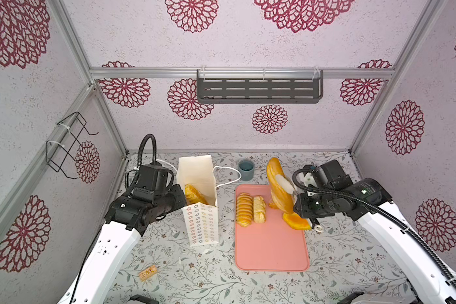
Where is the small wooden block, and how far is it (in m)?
(152, 270), 0.846 m
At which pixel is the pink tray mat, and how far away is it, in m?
(270, 244), 0.897 m
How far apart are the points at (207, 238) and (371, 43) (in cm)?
93.7
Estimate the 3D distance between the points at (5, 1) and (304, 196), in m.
0.91
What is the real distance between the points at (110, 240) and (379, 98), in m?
1.14
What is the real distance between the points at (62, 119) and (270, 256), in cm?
86.0
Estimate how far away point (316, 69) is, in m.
0.93
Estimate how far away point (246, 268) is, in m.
0.86
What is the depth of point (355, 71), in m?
0.96
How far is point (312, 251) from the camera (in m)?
0.91
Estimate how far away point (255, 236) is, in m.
0.94
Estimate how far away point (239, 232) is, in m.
0.95
